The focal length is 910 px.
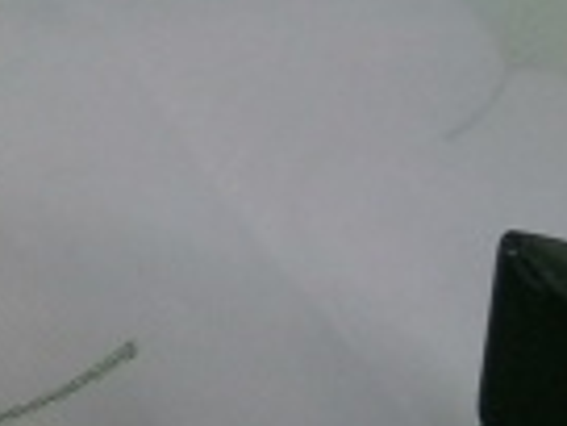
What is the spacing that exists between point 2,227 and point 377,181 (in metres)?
0.073

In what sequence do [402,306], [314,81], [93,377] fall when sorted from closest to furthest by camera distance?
[93,377], [402,306], [314,81]

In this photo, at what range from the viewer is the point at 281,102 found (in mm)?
187

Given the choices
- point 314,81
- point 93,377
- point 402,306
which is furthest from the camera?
point 314,81

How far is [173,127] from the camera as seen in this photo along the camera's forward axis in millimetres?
175

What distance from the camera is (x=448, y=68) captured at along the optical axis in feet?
0.678

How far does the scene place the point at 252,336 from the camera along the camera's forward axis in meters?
0.155

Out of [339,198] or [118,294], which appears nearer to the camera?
[118,294]

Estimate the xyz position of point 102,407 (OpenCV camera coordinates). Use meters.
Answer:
(-0.028, 0.030, 0.139)

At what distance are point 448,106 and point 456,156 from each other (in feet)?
0.044

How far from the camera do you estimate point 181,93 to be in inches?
7.13

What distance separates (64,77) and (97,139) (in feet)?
0.054

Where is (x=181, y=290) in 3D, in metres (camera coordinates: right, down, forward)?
(-0.018, 0.013, 0.156)

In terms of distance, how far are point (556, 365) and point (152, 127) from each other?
10.2 cm

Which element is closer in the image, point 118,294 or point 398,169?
point 118,294

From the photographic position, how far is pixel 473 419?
158 millimetres

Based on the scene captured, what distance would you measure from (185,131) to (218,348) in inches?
1.82

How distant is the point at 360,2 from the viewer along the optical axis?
0.212 meters

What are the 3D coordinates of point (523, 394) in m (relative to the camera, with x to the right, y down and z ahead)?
(0.023, 0.018, 0.096)

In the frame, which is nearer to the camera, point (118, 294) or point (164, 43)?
point (118, 294)

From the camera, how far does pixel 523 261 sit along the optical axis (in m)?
0.097

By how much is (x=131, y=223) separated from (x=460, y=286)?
6.1 centimetres

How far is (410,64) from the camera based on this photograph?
0.204m
